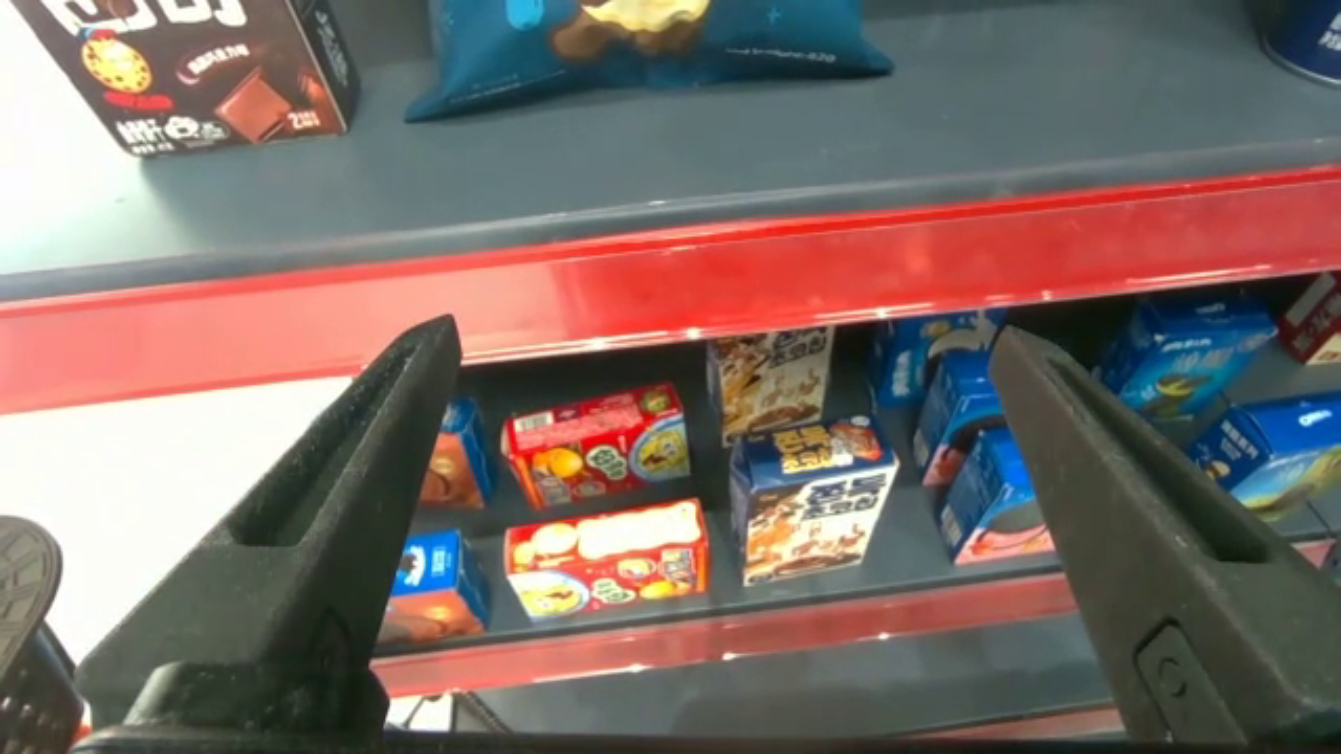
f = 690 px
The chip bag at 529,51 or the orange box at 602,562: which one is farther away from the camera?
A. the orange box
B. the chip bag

A

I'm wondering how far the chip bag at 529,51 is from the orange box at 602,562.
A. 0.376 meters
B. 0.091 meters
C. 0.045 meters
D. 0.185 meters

A

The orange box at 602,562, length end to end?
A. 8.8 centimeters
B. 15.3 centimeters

B

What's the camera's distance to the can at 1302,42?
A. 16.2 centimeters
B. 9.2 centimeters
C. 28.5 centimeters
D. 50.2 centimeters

C

